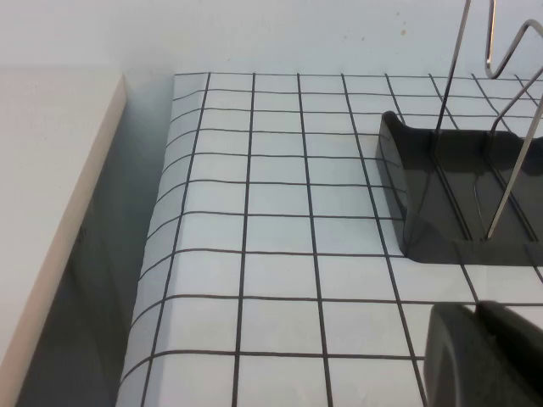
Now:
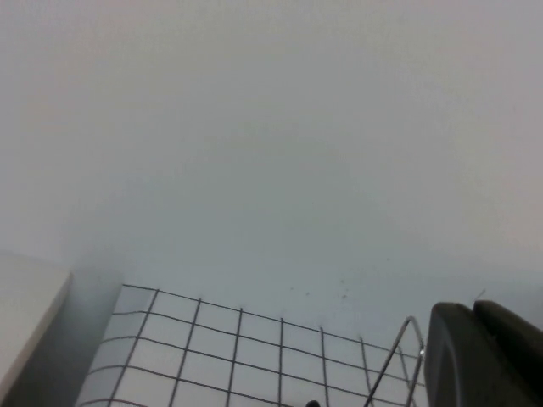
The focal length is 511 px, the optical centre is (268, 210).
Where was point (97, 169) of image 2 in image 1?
out of view
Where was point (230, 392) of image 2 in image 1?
[304, 133]
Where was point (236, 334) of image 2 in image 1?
[298, 92]
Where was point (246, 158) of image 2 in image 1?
out of view
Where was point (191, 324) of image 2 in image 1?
[251, 92]
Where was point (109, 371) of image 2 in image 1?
[185, 138]
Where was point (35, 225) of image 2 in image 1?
[72, 28]
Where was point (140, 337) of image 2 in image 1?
[204, 108]
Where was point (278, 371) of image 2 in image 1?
[349, 112]
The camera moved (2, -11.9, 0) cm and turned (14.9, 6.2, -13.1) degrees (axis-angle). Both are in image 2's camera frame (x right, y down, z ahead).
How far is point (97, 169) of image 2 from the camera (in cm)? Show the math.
Same point in image 1: out of view, so can't triangulate
Depth ≈ 54.6 cm
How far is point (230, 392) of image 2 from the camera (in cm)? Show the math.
Same point in image 1: (304, 133)
Lens distortion: small
With the camera's turn undone = (304, 133) rotated by (-14.9, -6.2, 13.1) degrees = (250, 269)
Shift in y = 269 - 392 = -123 px
Pixels from centre = 269 - 210 = 59 px
Depth = (focal length * move down - pixels from centre * move ahead) / shift = (511 * (-11.9) - 59 * 0) / (-123) = (-6080.9 - 0) / (-123) = -6080.9 / (-123) = 49.4 cm
